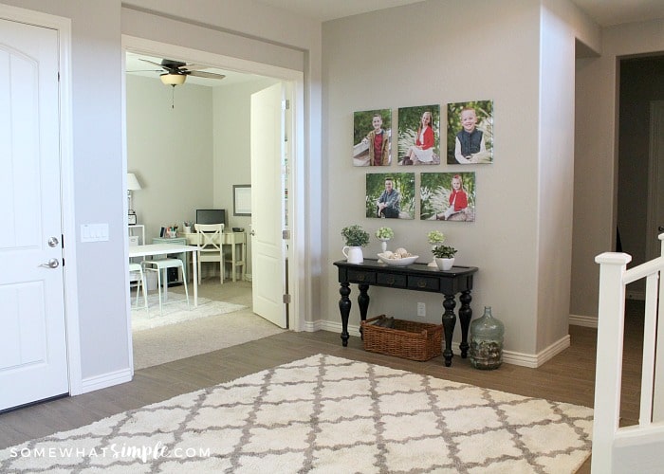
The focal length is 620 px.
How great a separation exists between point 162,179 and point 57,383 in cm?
530

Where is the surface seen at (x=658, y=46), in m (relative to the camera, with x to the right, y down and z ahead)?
(3.01, -1.75, 5.74)

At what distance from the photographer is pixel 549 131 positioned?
479 centimetres

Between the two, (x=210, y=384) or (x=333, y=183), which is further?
(x=333, y=183)

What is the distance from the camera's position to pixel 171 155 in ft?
29.5

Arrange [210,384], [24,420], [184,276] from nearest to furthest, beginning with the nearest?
[24,420]
[210,384]
[184,276]

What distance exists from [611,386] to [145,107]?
7.56m

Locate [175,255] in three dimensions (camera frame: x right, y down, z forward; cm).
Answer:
(-227, 27, 908)

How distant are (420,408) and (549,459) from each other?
876mm

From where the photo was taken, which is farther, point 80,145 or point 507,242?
point 507,242

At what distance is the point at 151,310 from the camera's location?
6.83m

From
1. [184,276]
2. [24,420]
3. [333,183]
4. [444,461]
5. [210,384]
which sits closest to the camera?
[444,461]

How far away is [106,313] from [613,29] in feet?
17.0

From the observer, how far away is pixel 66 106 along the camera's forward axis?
151 inches

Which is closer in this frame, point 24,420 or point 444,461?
point 444,461

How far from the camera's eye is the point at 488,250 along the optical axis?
4.83 meters

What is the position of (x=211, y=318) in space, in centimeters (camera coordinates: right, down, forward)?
(-124, 83, 640)

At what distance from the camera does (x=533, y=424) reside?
346 centimetres

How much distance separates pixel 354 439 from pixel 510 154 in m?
2.52

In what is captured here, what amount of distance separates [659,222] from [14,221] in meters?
6.72

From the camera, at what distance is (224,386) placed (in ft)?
13.6

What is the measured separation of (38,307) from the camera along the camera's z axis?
379 centimetres

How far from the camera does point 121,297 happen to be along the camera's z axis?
4.23 m
